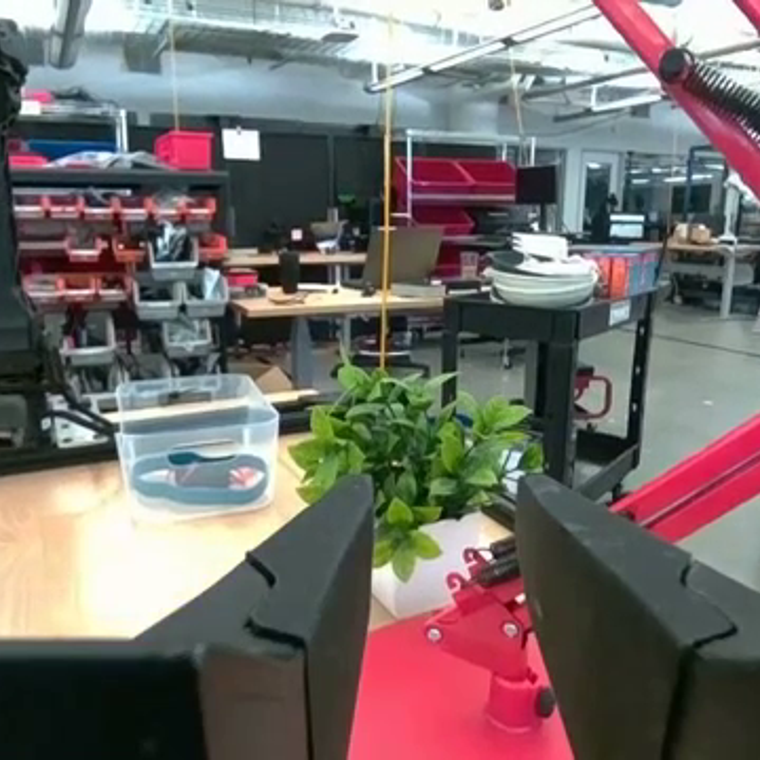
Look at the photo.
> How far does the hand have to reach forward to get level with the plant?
26.2 centimeters in the pointing direction.
